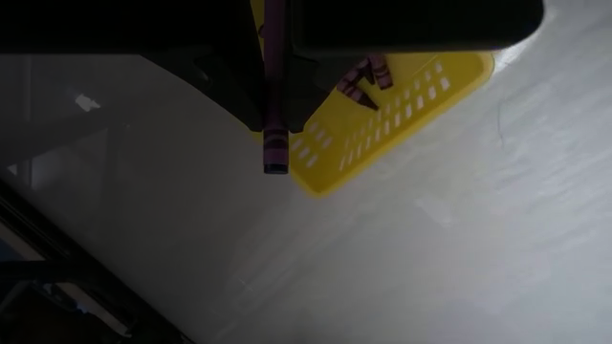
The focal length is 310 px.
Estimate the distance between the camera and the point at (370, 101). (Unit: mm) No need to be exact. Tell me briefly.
Approximately 199mm.
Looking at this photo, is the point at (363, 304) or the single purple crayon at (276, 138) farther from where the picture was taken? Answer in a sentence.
The point at (363, 304) is further.
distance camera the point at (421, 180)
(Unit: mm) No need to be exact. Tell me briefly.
Close to 218mm.
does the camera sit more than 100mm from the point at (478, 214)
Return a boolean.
true
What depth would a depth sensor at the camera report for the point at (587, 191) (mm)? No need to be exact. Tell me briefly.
Close to 183mm.
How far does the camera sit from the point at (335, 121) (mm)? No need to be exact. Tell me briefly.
215mm from the camera.
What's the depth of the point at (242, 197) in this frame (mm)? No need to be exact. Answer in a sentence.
The depth is 288mm.
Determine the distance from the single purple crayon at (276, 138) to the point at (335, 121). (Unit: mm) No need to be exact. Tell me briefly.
About 124mm, straight-line.
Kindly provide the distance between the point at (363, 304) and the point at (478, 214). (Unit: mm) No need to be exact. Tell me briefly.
Close to 142mm.
